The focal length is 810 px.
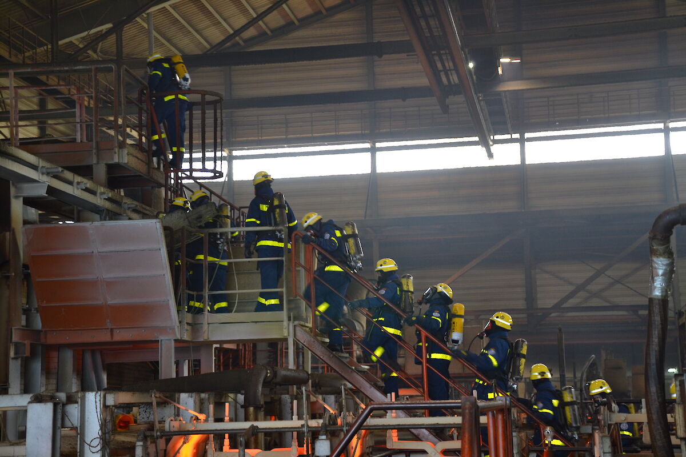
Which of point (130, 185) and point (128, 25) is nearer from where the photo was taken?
point (130, 185)

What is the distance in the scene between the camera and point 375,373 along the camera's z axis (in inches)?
617

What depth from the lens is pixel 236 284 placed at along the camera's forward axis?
12086mm

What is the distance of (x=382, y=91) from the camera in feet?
72.0

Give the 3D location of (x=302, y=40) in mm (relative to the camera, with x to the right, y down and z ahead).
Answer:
(-1260, -5870, 25297)

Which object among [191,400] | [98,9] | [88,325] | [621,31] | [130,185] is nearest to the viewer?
[191,400]

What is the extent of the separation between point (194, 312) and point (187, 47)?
13.7m

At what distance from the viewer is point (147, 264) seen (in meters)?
10.2

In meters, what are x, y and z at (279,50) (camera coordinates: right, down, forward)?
(-1.56, -4.41, 20.05)

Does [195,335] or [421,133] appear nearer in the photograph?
[195,335]

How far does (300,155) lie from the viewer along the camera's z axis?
25109mm

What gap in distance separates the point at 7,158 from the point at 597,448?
7.75m

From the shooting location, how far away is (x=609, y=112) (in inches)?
939

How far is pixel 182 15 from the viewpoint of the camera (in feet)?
71.9

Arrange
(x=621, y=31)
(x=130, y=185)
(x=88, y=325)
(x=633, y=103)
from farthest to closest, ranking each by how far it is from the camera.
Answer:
(x=633, y=103)
(x=621, y=31)
(x=130, y=185)
(x=88, y=325)

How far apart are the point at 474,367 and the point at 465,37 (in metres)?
7.38

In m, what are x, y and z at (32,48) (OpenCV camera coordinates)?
(-7.48, -4.34, 19.52)

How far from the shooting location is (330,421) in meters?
8.09

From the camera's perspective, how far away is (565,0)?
23984 mm

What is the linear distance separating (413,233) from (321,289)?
12.3m

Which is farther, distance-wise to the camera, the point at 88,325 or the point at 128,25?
the point at 128,25

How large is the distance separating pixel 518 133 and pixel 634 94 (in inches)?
139

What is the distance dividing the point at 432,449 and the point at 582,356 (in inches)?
658
